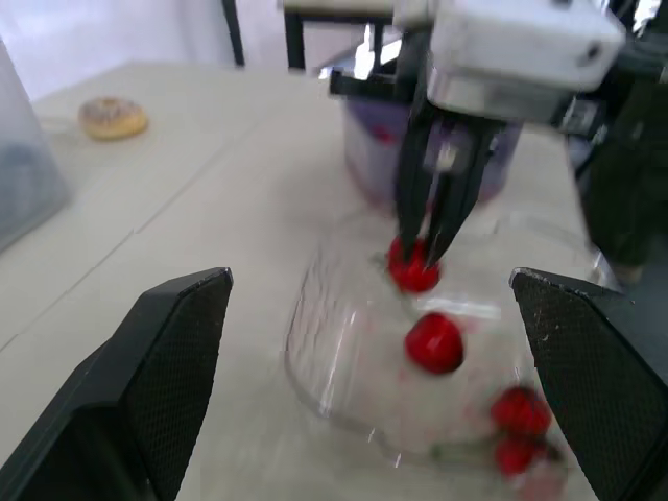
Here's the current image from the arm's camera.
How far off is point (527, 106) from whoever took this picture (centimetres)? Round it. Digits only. 12
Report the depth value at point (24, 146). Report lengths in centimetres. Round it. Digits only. 36
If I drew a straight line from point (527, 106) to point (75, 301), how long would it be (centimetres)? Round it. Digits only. 33
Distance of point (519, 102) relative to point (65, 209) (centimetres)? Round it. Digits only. 44
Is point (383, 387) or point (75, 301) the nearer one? point (383, 387)
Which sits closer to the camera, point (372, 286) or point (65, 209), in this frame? point (372, 286)
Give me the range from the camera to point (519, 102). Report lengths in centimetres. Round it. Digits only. 12
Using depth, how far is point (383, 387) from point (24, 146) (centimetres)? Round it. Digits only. 37
